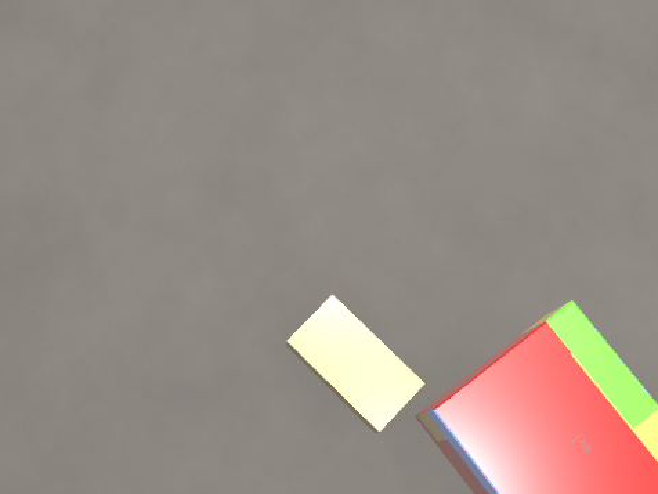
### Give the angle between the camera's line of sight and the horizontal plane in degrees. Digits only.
79

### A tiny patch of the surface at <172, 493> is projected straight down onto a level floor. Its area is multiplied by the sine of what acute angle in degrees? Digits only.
90

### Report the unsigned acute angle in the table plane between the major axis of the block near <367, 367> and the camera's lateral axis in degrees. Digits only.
44

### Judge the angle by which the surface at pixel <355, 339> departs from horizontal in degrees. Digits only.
0

